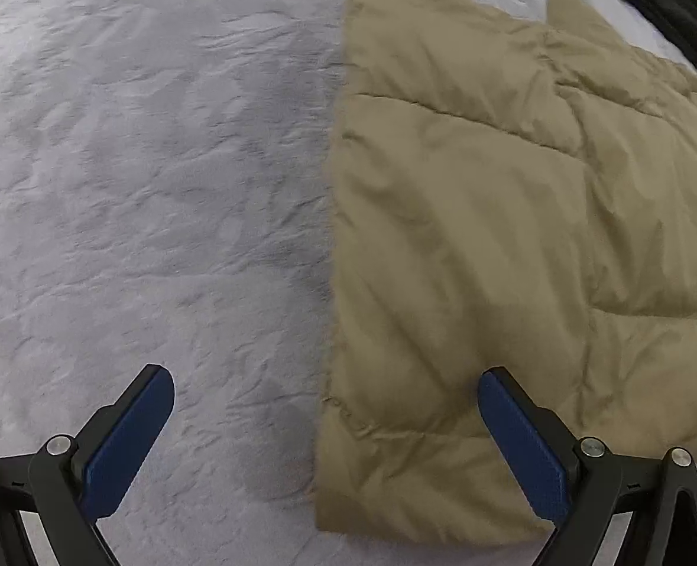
Q1. What is the depth value of the spot at <70, 75>?
A1. 18.8 cm.

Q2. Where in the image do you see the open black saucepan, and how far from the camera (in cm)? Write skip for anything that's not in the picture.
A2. skip

Q3. Length of the straight line joining the spot at <271, 554> and the spot at <372, 435>?
A3. 13.4 cm.

Q4. Where in the image do you see the jacket, and how far from the camera (in cm)? Write skip for anything that's not in the picture.
A4. <526, 244>, 16.8 cm

Q5. What depth does the camera see the lavender plush bed cover at <96, 167> at? Write skip for anything that's not in the picture.
A5. 19.0 cm.

